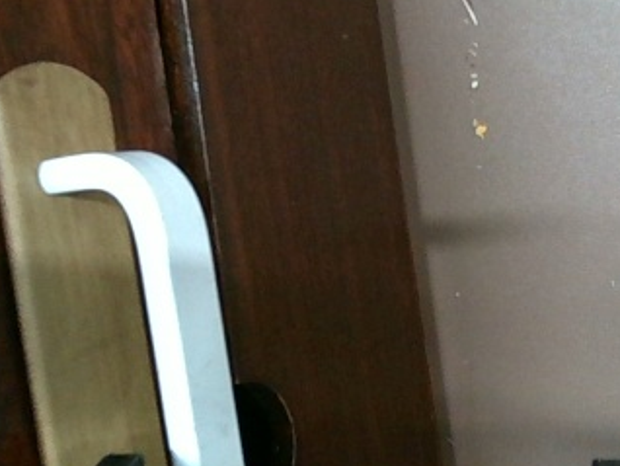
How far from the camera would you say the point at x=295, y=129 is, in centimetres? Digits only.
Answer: 23.3
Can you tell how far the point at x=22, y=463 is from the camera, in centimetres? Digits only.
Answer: 15.9
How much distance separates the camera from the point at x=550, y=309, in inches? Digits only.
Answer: 10.5
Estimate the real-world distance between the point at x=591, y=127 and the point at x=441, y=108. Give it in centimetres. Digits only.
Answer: 5.7
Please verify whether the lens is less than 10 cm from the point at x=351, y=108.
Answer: No
